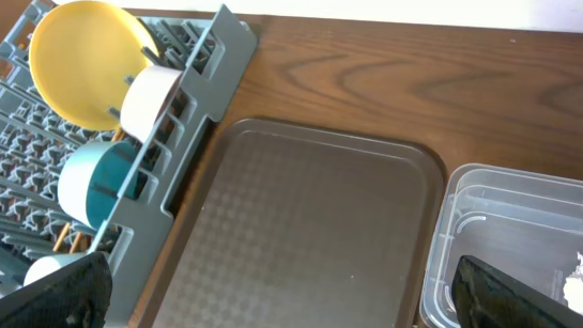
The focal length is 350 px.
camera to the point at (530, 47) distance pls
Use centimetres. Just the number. 42.0
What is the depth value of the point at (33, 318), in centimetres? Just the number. 6.4
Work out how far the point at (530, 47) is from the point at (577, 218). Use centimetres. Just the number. 21.1
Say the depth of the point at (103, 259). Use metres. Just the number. 0.093
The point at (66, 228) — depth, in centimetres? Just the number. 50.3
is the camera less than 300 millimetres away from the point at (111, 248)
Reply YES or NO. NO.
